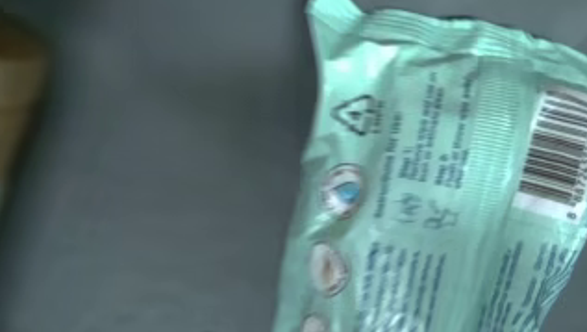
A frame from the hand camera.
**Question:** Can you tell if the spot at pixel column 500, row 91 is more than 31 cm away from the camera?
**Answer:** No.

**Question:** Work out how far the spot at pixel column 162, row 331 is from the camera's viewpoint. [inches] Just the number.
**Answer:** 6.6

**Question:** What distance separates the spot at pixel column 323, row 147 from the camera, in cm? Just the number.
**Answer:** 14.6

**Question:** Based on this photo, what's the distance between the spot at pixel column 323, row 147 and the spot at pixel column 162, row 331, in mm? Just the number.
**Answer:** 70

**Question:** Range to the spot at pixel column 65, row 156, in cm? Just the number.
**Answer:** 15.9

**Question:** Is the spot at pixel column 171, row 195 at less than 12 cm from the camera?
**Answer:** No.

